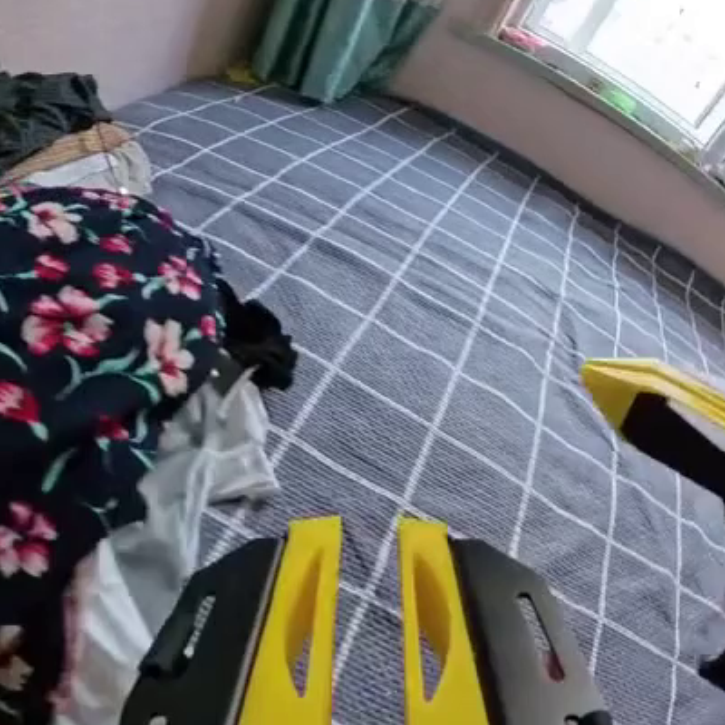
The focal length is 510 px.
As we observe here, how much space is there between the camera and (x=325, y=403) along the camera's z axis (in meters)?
0.749

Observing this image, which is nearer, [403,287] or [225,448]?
[225,448]

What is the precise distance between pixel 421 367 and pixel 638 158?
4.611 ft

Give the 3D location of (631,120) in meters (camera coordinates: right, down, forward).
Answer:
(0.902, -0.904, 1.603)

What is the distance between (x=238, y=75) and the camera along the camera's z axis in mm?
1621

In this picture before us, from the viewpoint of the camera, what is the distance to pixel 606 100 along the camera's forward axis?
1.626 metres

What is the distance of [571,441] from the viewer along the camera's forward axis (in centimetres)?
91.8

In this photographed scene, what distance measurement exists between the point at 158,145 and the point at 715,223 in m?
1.824

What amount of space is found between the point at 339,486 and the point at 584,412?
22.67 inches

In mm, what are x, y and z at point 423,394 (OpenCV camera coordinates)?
(99, 50, 841)

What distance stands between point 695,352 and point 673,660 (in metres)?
1.098

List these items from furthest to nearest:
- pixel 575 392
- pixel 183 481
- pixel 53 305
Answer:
pixel 575 392
pixel 183 481
pixel 53 305

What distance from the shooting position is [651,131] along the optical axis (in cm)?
160.6

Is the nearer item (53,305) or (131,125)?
(53,305)

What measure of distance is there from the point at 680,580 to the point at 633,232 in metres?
1.436

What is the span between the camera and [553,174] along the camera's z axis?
6.008ft

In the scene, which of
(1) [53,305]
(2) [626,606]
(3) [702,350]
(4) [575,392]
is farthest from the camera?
(3) [702,350]

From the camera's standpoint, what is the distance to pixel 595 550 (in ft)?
2.471

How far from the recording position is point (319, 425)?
71.8 cm

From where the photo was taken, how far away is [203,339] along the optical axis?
1.897ft

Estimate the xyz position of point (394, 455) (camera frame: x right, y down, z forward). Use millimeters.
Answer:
(46, 133, 731)

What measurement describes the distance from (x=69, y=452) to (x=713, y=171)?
2172 mm

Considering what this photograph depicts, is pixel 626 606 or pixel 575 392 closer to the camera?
pixel 626 606
